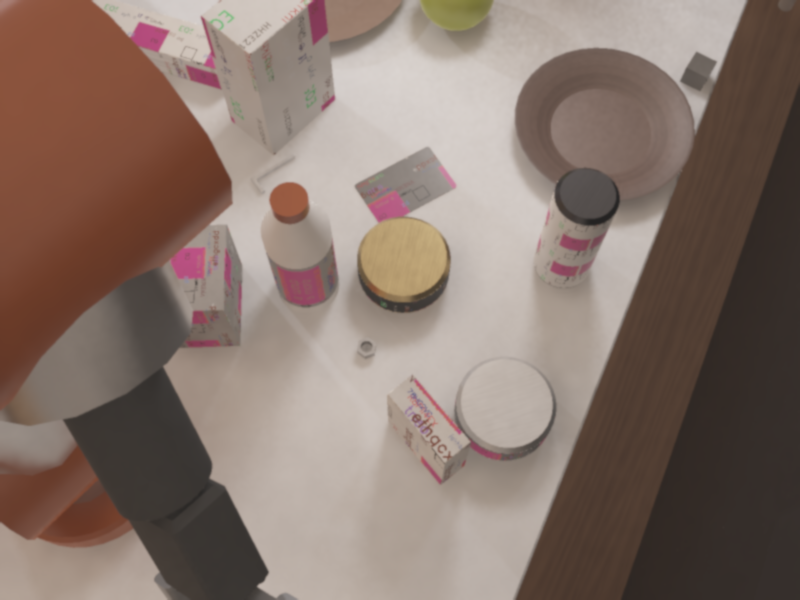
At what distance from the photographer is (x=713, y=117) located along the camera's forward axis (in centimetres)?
178.5

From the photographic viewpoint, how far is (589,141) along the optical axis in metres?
0.912

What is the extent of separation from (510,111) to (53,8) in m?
0.683

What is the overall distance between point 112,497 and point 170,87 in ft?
0.569

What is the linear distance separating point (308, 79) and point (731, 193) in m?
1.107

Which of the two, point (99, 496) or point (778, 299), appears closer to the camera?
point (99, 496)

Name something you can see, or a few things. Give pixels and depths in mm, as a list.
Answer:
- box (427, 429): 719 mm

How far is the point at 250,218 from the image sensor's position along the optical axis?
88.4 centimetres

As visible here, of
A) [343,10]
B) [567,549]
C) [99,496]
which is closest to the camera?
[99,496]

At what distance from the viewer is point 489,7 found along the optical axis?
93.5 centimetres

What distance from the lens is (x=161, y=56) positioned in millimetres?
921

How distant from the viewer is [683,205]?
1.711 meters

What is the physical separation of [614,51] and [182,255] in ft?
1.573

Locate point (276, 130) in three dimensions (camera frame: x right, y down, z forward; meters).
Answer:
(-0.118, -0.162, 0.881)

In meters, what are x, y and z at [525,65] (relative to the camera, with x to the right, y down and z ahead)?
(0.129, -0.241, 0.952)

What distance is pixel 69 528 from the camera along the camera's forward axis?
2.421ft

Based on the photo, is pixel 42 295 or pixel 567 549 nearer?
pixel 42 295

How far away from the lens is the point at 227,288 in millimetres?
776
